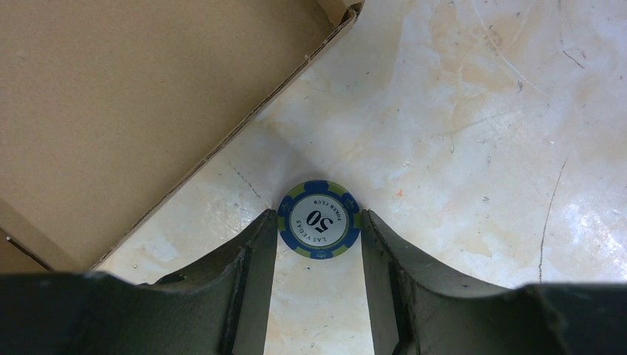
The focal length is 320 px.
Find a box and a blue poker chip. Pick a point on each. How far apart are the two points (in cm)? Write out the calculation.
Box: pixel (140, 79), depth: about 13.7 cm
Blue poker chip: pixel (319, 208), depth: about 14.8 cm
Offset in the image plane: about 9.6 cm
Depth offset = 14.8 - 13.7 = 1.1 cm
Total distance = sqrt(offset in the image plane^2 + depth offset^2) = sqrt(9.6^2 + 1.1^2) = 9.7 cm
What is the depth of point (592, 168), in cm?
14.0
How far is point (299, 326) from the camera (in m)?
0.17
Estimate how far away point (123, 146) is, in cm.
14.6
